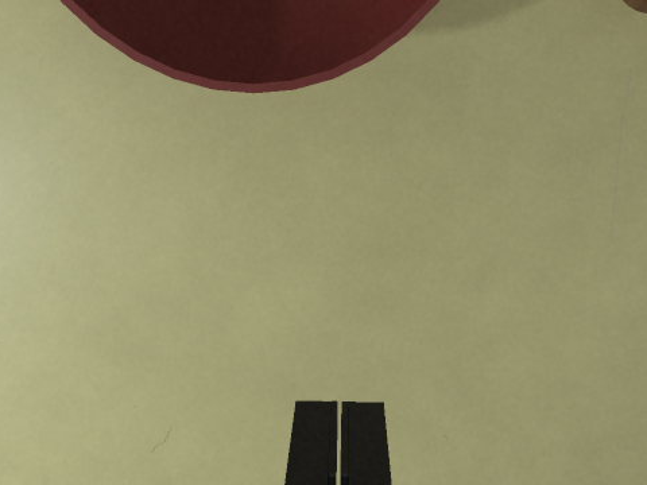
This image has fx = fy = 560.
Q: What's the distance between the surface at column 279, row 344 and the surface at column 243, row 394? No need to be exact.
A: 34 millimetres.
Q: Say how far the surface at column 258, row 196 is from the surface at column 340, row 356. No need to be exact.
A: 87 millimetres.
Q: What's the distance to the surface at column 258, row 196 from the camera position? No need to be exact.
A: 242 millimetres.
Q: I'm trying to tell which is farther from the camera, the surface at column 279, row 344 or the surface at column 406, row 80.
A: The surface at column 279, row 344.
